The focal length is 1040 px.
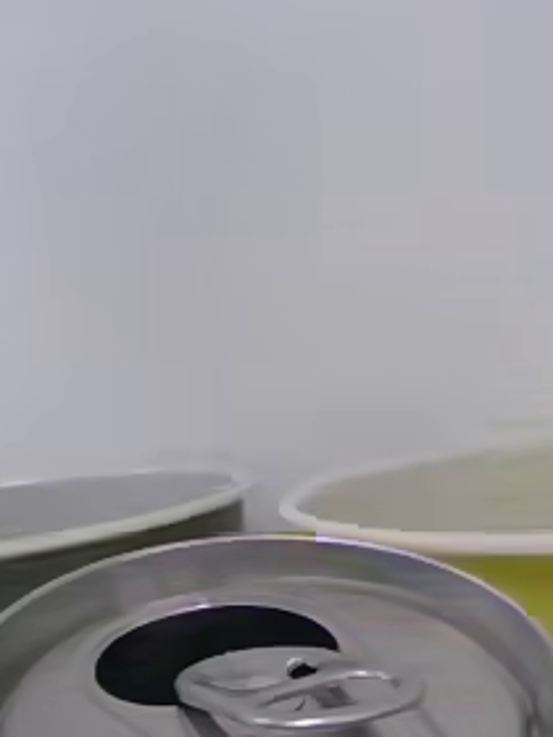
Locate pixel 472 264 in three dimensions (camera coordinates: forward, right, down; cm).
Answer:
(40.3, 7.4, -3.8)

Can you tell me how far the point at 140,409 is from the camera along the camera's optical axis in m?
0.472

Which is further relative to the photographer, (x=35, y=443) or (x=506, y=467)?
(x=35, y=443)

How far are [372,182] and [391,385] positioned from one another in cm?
7.9

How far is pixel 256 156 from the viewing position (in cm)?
43.9

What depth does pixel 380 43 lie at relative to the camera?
418mm

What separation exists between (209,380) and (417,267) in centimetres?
10.4

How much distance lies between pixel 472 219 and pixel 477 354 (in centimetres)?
5.0

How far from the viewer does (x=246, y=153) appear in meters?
0.441

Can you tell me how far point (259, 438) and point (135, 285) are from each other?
0.088 metres

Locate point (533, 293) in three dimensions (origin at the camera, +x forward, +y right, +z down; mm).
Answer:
(394, 95, -27)

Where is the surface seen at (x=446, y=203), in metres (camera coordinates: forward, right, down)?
(0.406, 0.064, -0.061)

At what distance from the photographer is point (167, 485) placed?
45.0cm

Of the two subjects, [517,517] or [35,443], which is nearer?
[517,517]

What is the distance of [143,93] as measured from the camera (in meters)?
0.459

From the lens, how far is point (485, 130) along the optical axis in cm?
39.7

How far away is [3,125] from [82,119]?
0.138ft

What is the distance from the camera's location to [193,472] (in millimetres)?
448

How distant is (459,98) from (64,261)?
0.618ft

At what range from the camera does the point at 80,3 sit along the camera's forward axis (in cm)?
46.8
